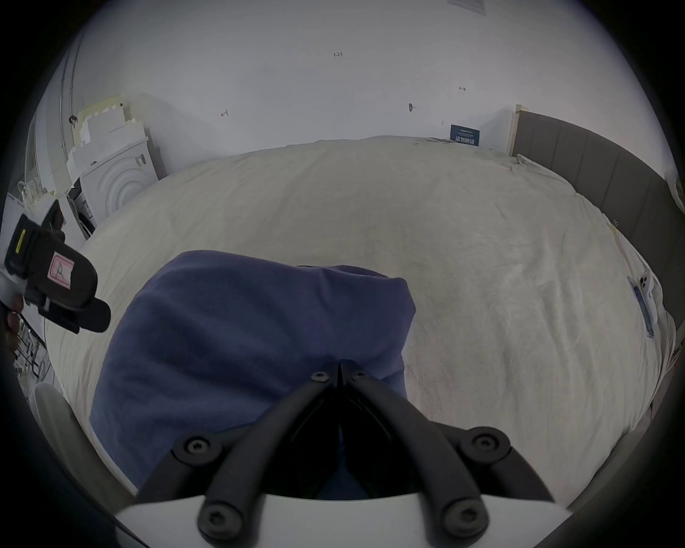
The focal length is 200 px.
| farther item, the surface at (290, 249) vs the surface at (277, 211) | surface at (277, 211) |
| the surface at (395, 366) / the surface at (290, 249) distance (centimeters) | 15 |
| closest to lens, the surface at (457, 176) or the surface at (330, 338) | surface at (330, 338) |
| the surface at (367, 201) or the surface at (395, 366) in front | surface at (395, 366) |
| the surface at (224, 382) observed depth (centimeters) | 11 |
